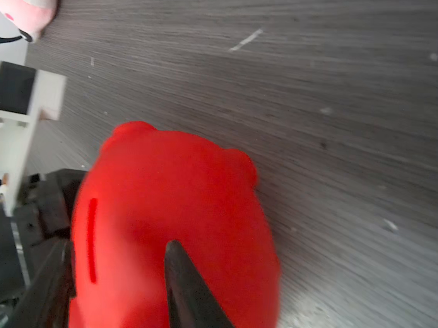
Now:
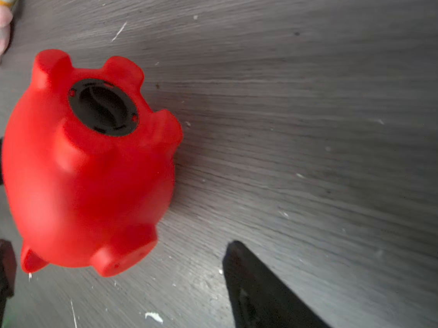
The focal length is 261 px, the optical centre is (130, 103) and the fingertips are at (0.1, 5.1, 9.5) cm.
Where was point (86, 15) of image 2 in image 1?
[181, 2]
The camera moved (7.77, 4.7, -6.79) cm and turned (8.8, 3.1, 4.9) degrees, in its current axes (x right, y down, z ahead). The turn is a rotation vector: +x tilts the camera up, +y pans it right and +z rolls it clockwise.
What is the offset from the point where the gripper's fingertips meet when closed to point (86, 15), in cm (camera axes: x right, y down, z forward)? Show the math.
In image 1: (181, 2)
Lens distortion: small
Corrected for the turn = (181, 2) rotated by (-8.8, -3.1, -4.9) degrees = (158, 43)
Parallax in x = 158 - 86 = 72 px
Pixels from centre = 158 - 130 = 28 px
Depth = (focal length · move right - pixels from centre · move ahead) / parallax = (261 · 7.77 - 28 · (-6.79)) / 72 = (2027.97 - (-190.12)) / 72 = 2218.09 / 72 = 30.8 cm
Right of the camera ≈ -5.2 cm
Down from the camera ≈ -9.7 cm
From the fingertips = (right, down, depth) - fingertips = (-5.2, -9.7, 30.8) - (0.1, 5.1, 9.5) = (-5.3, -14.8, 21.3) cm
If I closed now, would that point be between the fingertips? no
